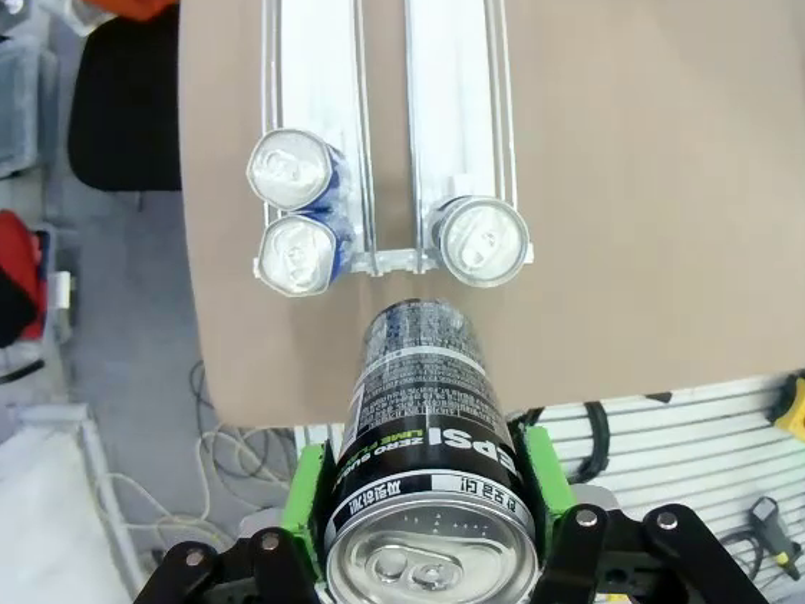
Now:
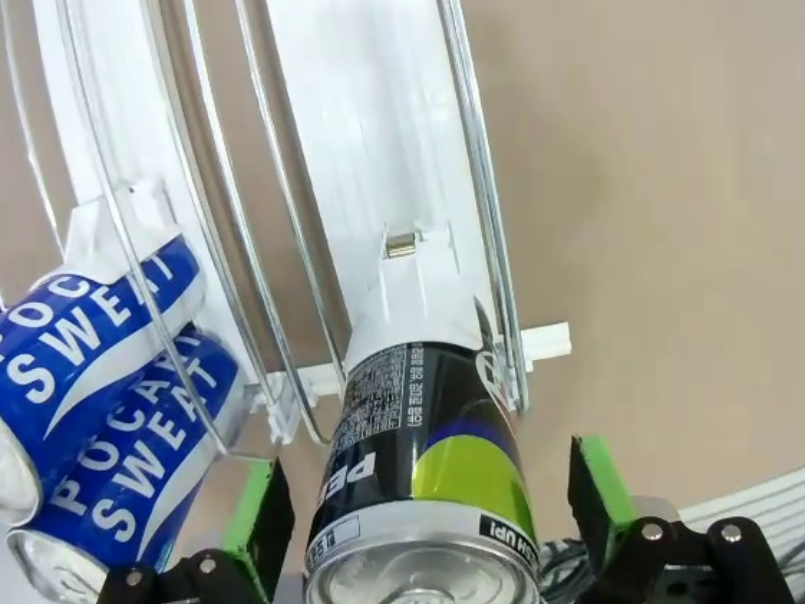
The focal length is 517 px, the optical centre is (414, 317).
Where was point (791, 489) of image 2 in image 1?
[701, 477]
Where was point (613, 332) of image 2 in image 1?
[557, 254]
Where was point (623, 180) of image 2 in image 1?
[565, 173]
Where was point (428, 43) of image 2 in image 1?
[483, 96]
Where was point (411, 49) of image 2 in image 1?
[475, 97]
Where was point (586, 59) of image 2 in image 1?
[551, 114]
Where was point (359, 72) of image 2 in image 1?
[450, 103]
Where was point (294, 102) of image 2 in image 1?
[418, 110]
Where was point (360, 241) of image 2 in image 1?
[437, 180]
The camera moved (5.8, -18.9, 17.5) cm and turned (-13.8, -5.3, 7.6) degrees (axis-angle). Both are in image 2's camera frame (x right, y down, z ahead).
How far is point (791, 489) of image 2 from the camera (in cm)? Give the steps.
Match in image 1: (701, 477)
Lens distortion: too large to triangulate
Depth by eye ≈ 47.8 cm
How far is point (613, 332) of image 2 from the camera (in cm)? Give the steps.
Match in image 1: (557, 254)
Lens distortion: too large to triangulate
Depth by eye ≈ 23.9 cm
